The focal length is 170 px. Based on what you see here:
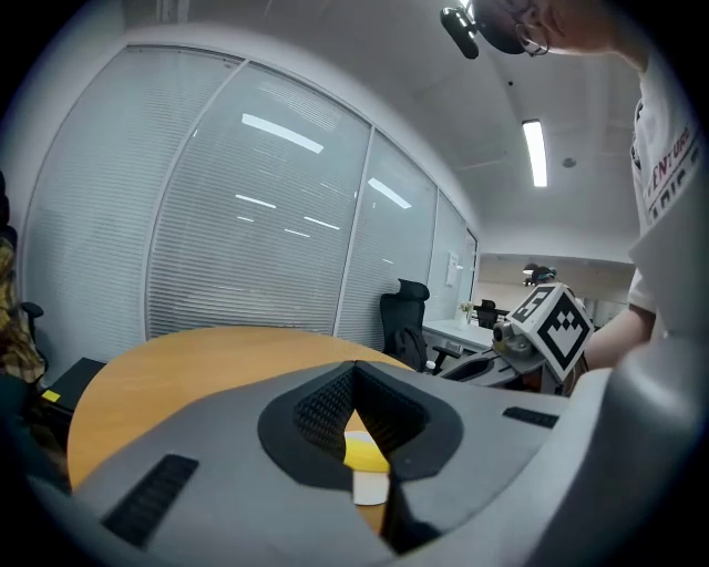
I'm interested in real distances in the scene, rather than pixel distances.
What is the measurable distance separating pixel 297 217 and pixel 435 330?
1460 mm

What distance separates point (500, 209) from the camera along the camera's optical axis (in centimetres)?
274.4

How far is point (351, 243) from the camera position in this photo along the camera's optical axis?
1088 millimetres

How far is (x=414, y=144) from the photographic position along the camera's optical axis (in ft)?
4.809

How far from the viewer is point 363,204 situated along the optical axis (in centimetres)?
111.9

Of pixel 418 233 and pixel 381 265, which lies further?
pixel 418 233

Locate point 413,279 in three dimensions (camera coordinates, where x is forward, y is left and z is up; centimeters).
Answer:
(154.8, -57.2, 1.5)

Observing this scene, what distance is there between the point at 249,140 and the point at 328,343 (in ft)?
3.788

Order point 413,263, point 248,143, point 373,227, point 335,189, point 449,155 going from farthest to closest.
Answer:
1. point 449,155
2. point 413,263
3. point 373,227
4. point 335,189
5. point 248,143

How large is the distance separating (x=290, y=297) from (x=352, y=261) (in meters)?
0.460

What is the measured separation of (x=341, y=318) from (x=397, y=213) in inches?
38.14

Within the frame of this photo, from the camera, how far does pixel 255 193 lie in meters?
0.724

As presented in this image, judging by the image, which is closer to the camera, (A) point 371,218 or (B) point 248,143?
(B) point 248,143

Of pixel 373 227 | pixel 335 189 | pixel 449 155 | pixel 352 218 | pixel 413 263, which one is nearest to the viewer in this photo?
pixel 335 189

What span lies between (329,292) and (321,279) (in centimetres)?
10.1

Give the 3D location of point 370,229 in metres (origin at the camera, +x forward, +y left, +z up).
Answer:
(1.173, -0.120, 0.372)

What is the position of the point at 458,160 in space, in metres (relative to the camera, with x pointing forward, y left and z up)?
(2.127, -1.708, 1.995)

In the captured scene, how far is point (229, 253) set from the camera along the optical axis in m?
0.695

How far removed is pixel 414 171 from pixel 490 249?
263.5 centimetres

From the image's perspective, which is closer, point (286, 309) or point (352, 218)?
point (286, 309)

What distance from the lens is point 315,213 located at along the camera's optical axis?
0.930 m

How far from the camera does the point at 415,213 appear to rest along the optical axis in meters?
1.494

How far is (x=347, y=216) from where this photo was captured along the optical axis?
3.474 ft
